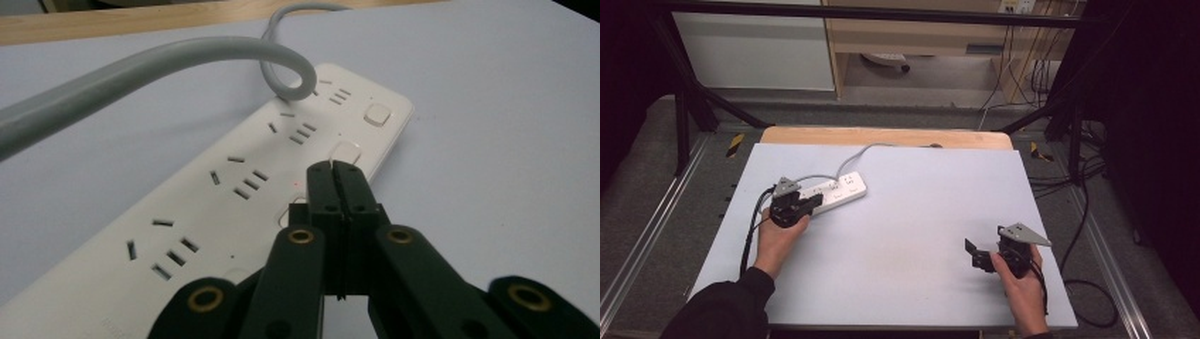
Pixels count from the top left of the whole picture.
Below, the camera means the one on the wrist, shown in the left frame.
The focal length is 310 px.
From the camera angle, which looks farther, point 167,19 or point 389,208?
point 167,19

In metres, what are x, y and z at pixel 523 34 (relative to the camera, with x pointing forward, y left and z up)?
(0.365, -0.267, 0.163)

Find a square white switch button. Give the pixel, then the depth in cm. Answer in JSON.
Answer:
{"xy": [345, 151], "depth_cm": 15.3}

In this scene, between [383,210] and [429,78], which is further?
[429,78]

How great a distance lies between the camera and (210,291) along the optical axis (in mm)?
59

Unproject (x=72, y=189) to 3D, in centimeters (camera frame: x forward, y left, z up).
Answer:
(15.4, 11.5, -0.9)

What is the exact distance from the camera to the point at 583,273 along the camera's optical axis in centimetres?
16.1

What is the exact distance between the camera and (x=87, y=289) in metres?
0.098

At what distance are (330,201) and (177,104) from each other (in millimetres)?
159

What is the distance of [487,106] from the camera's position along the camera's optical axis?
0.829ft

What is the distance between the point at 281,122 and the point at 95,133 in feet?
0.366

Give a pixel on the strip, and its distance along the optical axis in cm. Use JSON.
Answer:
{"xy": [213, 212], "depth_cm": 12.2}

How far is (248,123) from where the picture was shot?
6.23 inches

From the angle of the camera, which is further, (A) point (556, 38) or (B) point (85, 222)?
(A) point (556, 38)

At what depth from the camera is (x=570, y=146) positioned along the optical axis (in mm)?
232

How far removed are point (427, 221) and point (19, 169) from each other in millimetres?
217

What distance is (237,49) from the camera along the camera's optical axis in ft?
0.322

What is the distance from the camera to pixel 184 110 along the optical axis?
200mm

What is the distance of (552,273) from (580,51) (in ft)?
1.097
